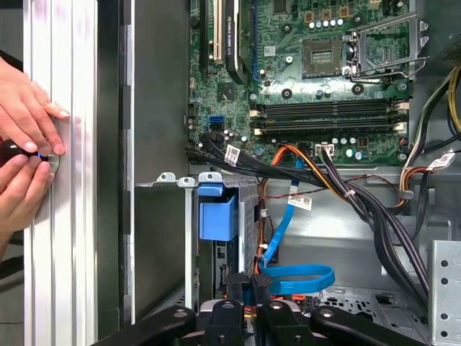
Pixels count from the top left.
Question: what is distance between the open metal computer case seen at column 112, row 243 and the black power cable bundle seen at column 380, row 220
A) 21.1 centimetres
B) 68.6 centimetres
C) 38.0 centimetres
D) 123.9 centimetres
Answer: A

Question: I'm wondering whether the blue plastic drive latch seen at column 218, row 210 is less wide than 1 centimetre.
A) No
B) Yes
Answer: A

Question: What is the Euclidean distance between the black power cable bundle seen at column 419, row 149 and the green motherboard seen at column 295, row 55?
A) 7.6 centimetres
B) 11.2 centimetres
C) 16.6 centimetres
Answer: C

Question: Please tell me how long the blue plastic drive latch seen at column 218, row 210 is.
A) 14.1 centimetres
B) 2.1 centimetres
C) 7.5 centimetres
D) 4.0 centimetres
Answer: D

